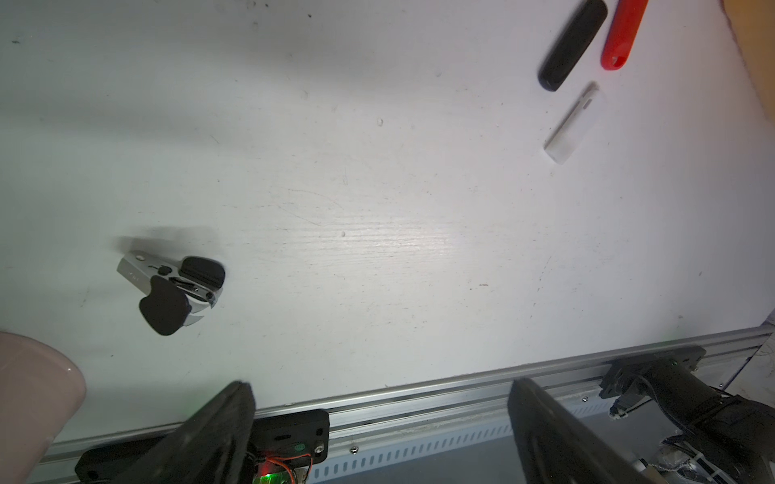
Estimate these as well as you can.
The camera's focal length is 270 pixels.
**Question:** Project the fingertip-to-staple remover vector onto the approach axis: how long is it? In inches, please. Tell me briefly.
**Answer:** About 2.3 inches, forward only.

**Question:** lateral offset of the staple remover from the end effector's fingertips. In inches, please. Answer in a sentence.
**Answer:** I'd say 4.7 inches to the left.

